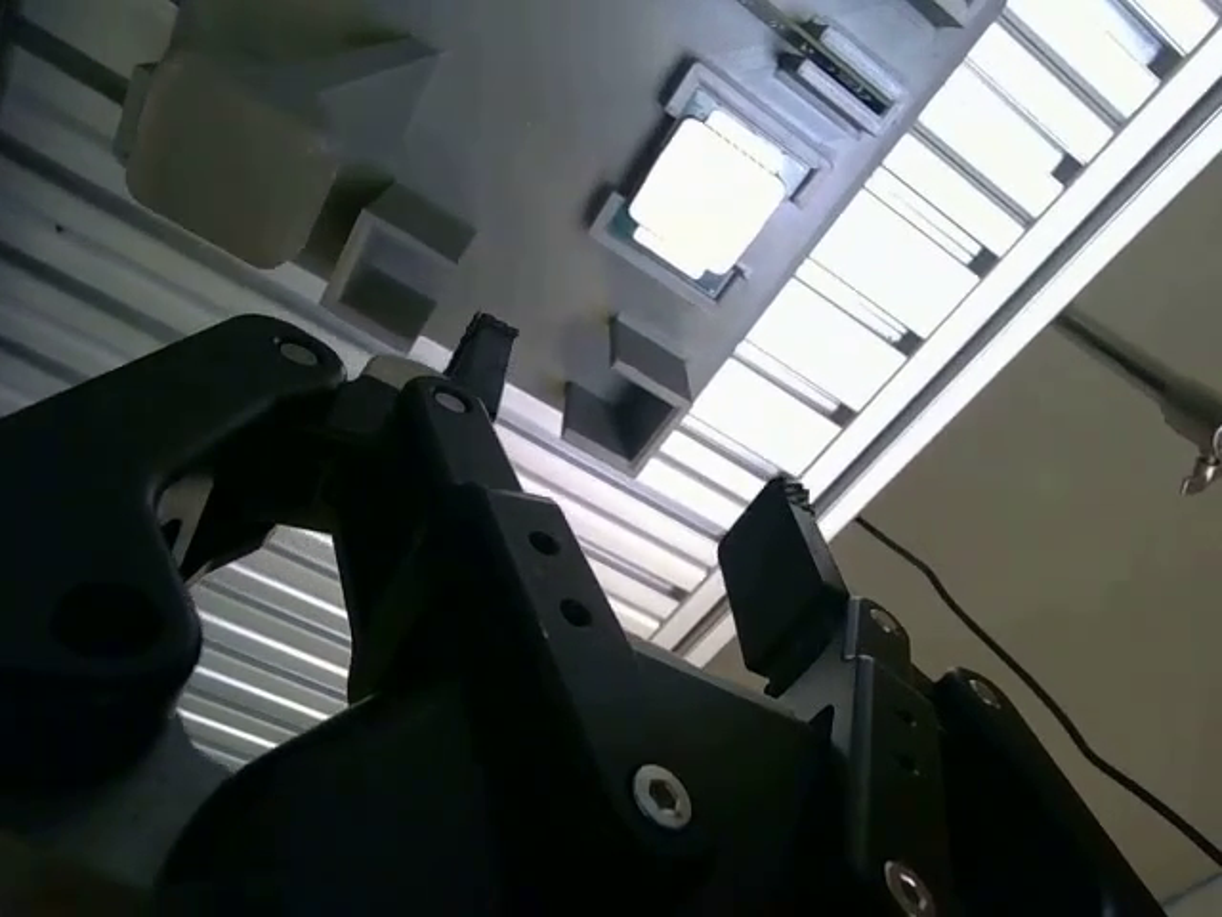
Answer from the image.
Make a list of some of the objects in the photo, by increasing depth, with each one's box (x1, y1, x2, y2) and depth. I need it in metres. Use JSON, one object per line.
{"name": "beige plastic block", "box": [126, 52, 340, 267], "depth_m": 0.130}
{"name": "gray square holder", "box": [590, 61, 831, 311], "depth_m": 0.239}
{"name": "white square block", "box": [628, 118, 787, 279], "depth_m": 0.253}
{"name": "gray plastic bracket", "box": [561, 315, 693, 474], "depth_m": 0.266}
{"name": "gray plastic bracket", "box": [323, 185, 475, 348], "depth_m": 0.276}

